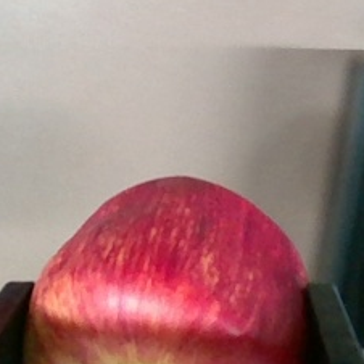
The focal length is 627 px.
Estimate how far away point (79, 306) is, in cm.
13.1
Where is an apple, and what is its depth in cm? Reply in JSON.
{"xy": [166, 282], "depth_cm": 13.0}
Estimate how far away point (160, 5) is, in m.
0.36
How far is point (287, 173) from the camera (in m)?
0.37
